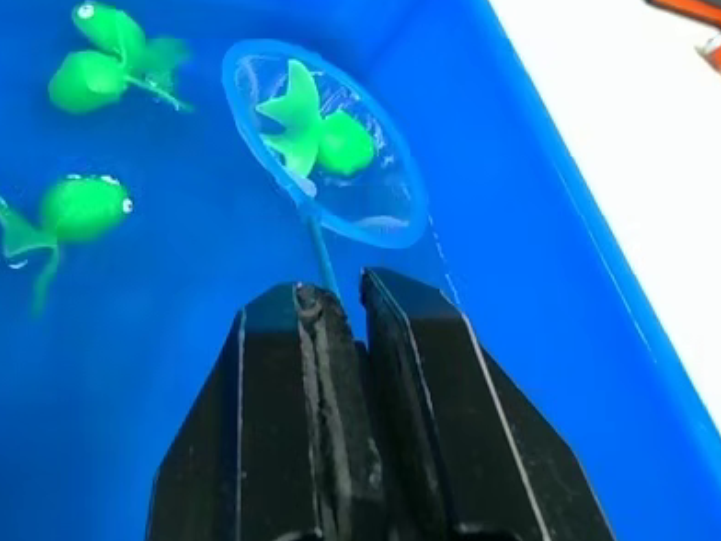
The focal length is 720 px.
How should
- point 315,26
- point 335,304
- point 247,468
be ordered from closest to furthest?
point 247,468, point 335,304, point 315,26

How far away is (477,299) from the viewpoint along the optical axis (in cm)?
22.4

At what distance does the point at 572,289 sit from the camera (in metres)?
0.198

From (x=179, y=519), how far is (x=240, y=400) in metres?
0.012

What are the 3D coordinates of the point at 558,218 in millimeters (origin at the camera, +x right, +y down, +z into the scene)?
(54, -15, 202)

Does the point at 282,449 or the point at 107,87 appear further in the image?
the point at 107,87

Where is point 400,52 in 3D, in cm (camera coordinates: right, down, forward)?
(1.3, -7.5, 24.7)

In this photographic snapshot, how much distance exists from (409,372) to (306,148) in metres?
0.131

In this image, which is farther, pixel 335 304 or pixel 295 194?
pixel 295 194

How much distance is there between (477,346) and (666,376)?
0.403 feet

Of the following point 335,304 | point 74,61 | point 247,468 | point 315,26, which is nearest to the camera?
point 247,468

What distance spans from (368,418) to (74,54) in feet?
0.510

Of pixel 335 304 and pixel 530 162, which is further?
pixel 530 162

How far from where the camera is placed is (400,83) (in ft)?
0.812

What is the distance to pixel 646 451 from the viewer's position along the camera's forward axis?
0.180m

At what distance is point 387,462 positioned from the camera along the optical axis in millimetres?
67

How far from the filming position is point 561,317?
0.658 ft

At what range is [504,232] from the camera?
0.217m

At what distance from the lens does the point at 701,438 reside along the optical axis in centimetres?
17.2

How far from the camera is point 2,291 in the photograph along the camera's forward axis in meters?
0.160

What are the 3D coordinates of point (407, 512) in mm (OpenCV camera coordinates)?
(4, 21, 64)

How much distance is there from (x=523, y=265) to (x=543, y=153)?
0.032 m

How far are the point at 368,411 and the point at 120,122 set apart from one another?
155mm
